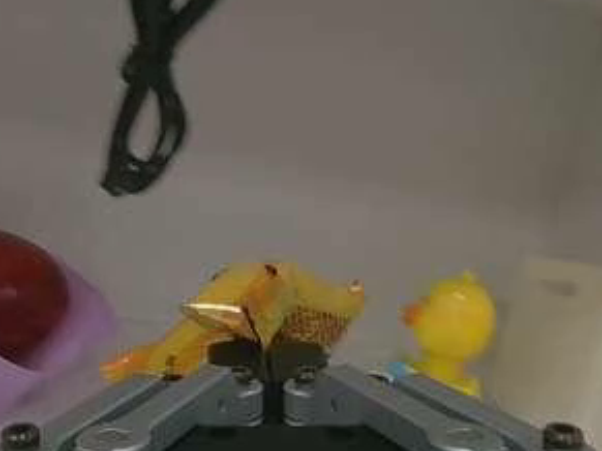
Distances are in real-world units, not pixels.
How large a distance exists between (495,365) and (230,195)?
10.21 inches

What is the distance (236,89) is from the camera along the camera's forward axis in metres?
0.62

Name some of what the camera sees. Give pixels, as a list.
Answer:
- crinkled gold wrapper (263,307)

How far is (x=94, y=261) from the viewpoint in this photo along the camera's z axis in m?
0.62

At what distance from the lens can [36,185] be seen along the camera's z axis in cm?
58.5

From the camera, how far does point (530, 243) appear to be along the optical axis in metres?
0.78

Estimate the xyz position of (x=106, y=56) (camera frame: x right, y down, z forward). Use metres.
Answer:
(-0.143, -0.124, 0.576)

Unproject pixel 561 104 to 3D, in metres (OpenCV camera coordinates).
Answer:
(0.233, -0.110, 0.744)

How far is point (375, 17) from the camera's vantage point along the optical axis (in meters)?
0.65

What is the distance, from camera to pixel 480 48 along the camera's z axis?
0.69 meters

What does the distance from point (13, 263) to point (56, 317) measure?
44mm

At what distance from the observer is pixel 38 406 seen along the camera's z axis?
1.545ft

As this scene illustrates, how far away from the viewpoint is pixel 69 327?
506mm

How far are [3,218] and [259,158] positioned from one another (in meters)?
0.20

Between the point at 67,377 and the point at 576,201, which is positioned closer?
the point at 67,377

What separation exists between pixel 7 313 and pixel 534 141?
0.49 metres

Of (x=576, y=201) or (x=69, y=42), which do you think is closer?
(x=69, y=42)

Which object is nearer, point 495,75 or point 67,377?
point 67,377
